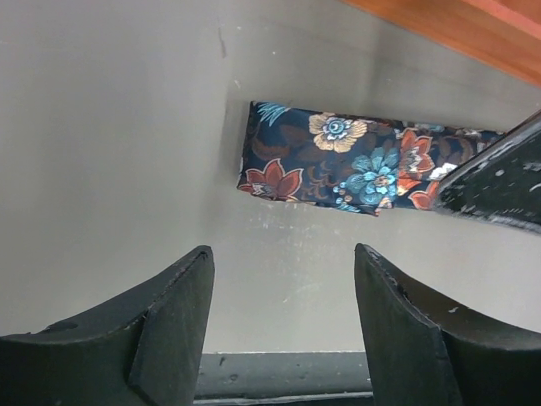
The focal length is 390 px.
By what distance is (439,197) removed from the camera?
0.16 metres

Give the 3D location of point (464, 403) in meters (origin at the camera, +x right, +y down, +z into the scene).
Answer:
(0.030, 0.031, 0.059)

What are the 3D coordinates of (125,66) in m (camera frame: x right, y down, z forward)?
(-0.070, -0.066, 0.189)

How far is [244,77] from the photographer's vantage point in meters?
0.21

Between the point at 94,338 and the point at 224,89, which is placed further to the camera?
the point at 224,89

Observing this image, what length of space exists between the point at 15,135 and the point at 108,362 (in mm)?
155

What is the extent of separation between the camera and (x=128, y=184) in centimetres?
19.5

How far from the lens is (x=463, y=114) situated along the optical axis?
25.6 cm

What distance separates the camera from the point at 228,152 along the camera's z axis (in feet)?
0.69

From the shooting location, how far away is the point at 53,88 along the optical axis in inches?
7.10

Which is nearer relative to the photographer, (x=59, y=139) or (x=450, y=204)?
(x=450, y=204)

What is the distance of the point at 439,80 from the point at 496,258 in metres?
0.14

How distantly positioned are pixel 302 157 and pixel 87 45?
11.3 cm

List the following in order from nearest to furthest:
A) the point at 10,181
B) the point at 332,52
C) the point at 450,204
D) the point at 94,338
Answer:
1. the point at 94,338
2. the point at 450,204
3. the point at 10,181
4. the point at 332,52

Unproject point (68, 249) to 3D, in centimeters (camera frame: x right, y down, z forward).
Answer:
(-9.8, 2.3, 19.0)

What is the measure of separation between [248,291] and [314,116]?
0.346ft

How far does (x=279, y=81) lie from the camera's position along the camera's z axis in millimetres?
214

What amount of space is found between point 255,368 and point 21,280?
0.13 m

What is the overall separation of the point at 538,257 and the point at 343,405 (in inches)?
7.44

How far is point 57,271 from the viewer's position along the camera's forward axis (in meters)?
0.19

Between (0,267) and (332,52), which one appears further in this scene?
(332,52)

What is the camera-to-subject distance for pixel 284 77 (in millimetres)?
214

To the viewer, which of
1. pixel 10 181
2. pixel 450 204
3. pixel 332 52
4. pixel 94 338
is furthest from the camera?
pixel 332 52
